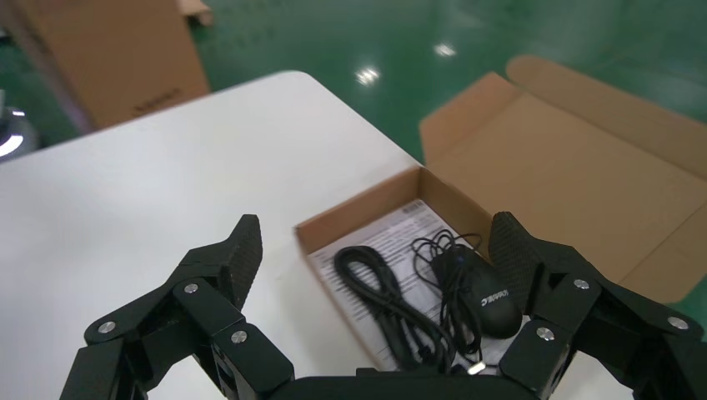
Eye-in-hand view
At what distance from the camera does the mouse at column 483, row 297 appear? No need to be exact. 309 millimetres
Depth to pixel column 122, row 333, please. No need to be exact. 84 millimetres
Find the distance between pixel column 49, row 286 and the camera. No need to be exact. 418 millimetres
Is pixel column 258, row 281 nearer than 200 millimetres to the camera or not? True or false? False
From where this photo was taken, how far away is pixel column 624, row 54? No need to be exact. 1915 millimetres
Report the depth value at pixel column 423, row 194. No need to be exact. 424 millimetres
Now determine: pixel column 674, row 196 or pixel column 574, row 55, which is farther from the camera? Pixel column 574, row 55
